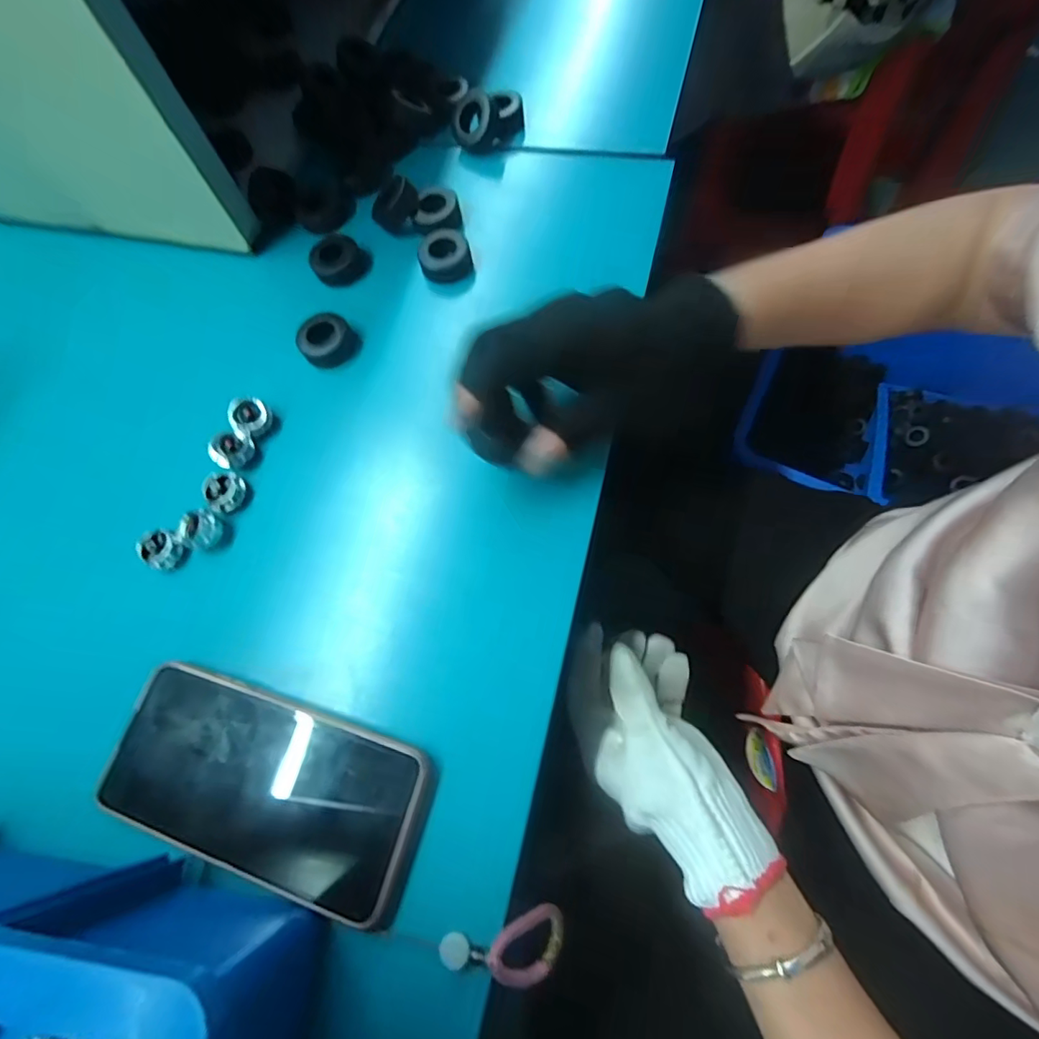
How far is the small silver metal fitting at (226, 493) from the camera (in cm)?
31.7
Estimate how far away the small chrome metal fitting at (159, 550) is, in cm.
30.8
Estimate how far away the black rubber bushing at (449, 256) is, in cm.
35.5
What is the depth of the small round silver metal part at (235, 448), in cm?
32.5
